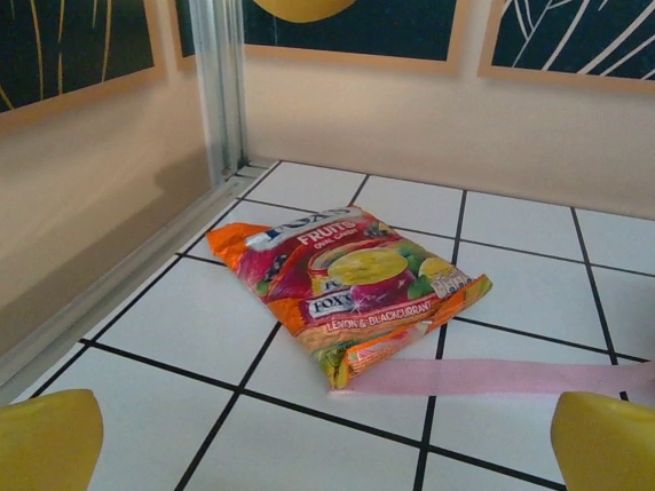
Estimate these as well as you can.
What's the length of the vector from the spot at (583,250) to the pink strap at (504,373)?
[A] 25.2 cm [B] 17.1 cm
[B] 17.1 cm
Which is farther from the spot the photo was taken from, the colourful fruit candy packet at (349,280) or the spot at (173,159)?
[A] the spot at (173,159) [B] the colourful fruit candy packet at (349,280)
[A] the spot at (173,159)
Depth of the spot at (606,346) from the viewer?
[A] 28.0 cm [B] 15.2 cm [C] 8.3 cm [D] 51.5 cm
[A] 28.0 cm
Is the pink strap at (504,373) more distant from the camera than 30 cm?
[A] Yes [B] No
[B] No
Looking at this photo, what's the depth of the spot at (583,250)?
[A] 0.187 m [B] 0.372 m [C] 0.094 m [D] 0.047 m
[B] 0.372 m
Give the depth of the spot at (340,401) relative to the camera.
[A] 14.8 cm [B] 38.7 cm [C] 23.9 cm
[C] 23.9 cm
